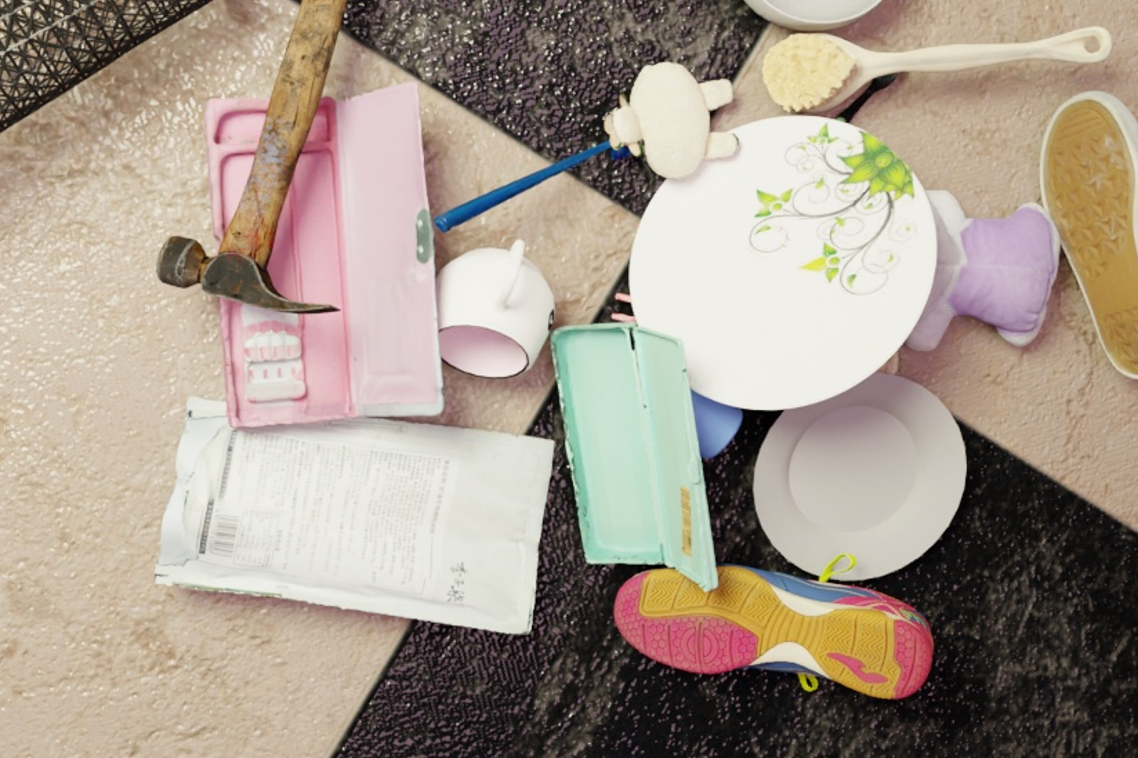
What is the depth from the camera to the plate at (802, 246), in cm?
93.6
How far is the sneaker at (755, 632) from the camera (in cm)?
98.0
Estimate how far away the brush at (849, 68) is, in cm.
96.1
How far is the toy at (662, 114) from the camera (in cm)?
95.0
